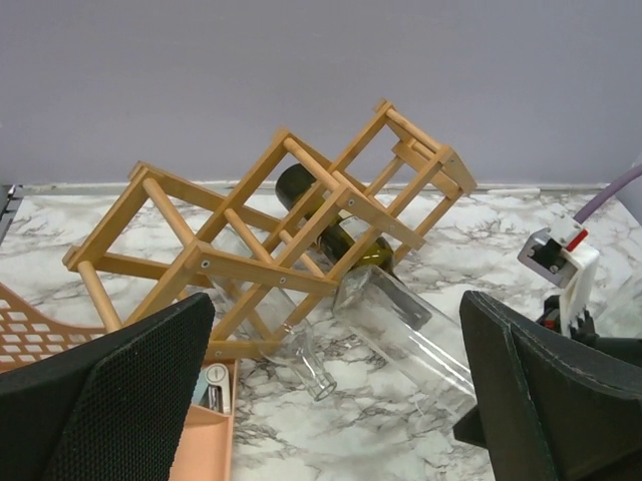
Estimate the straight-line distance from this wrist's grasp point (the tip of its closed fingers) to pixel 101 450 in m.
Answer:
0.081

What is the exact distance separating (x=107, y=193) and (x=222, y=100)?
9.64 inches

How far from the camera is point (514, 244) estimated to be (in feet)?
2.437

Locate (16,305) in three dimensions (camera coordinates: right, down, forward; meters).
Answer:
(-0.284, 0.061, 0.427)

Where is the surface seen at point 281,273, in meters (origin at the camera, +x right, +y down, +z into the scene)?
(-0.038, 0.032, 0.437)

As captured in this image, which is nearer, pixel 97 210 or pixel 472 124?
pixel 97 210

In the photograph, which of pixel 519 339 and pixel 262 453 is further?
pixel 262 453

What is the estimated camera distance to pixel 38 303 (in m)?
0.578

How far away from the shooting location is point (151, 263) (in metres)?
0.502

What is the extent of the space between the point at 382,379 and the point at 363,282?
0.133 meters

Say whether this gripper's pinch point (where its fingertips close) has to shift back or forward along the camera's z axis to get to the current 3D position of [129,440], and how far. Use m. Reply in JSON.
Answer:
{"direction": "back", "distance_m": 0.052}

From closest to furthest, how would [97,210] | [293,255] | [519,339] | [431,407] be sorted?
1. [519,339]
2. [293,255]
3. [431,407]
4. [97,210]

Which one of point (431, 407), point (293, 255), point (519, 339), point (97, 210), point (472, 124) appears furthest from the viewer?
point (472, 124)

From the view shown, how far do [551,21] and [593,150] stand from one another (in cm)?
32.6

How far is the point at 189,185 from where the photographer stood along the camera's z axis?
0.451 m

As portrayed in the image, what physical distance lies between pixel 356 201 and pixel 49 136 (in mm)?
519

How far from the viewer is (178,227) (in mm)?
371

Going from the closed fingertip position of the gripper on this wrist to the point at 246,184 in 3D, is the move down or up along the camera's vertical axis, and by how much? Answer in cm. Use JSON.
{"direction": "up", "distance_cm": 8.2}

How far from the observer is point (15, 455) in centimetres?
6.6

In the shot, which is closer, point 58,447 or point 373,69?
point 58,447

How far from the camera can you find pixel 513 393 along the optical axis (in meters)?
0.099

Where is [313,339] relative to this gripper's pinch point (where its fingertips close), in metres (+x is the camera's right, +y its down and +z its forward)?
(-0.014, 0.110, 0.427)

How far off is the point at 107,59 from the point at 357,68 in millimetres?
345

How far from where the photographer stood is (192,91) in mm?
656

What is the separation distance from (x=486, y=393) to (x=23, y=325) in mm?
479

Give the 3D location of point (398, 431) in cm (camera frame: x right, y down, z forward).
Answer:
(9.2, 22.5, 50.1)

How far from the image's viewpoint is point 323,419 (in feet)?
1.653
